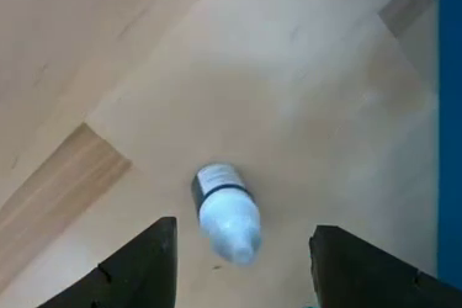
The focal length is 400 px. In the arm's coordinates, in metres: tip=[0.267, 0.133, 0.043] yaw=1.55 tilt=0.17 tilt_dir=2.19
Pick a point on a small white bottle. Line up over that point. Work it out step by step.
Small white bottle: at (226, 210)
Going straight down, the gripper lands at: (242, 224)
Gap right in the picture ≈ -0.004 m
Gap up in the picture ≈ 0.003 m
Picture right, in the arm's axes = (cos(yaw), sin(yaw)) = (cos(1.55), sin(1.55)) = (0.021, 1.000)
Picture up, in the arm's axes = (-sin(yaw), cos(yaw)) = (-1.000, 0.021)
Move = gap right × picture right + gap up × picture up = -0.004 × (0.021, 1.000) + 0.003 × (-1.000, 0.021) = (-0.003, -0.004) m
New position = tip + move = (0.267, 0.133) + (-0.003, -0.004) = (0.264, 0.129) m
Length of the move = √((-0.003)² + (-0.004)²) = 0.005 m
Lined up before the move (within 0.02 m)? 0.005 < 0.02, so yes
